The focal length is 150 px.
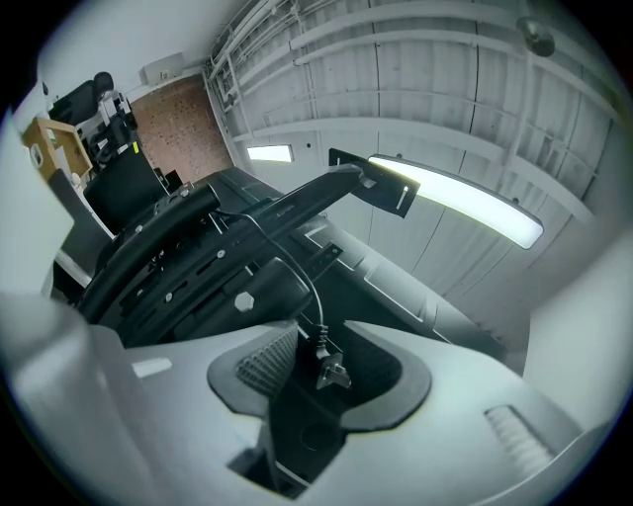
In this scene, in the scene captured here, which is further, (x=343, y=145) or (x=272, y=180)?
(x=272, y=180)

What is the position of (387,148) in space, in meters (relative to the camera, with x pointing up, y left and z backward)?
(0.889, -0.596, -1.096)

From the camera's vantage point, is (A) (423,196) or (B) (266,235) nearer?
(B) (266,235)

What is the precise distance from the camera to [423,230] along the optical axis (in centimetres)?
132.9

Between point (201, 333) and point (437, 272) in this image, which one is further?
point (437, 272)

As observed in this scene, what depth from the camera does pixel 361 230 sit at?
2.002 metres

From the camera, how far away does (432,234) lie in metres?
1.277

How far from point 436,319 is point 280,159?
6.646 feet

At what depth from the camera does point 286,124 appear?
4.694ft

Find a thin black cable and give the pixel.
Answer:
(296, 267)

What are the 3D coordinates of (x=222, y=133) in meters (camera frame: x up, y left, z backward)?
(2.412, 2.018, -2.302)

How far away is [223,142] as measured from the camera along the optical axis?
8.125ft

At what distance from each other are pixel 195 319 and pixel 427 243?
70.55 inches

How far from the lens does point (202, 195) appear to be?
7.31 inches

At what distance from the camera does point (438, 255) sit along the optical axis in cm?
134.6

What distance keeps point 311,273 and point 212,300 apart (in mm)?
135

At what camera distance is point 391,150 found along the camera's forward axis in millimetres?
1083

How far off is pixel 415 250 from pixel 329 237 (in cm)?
162.3
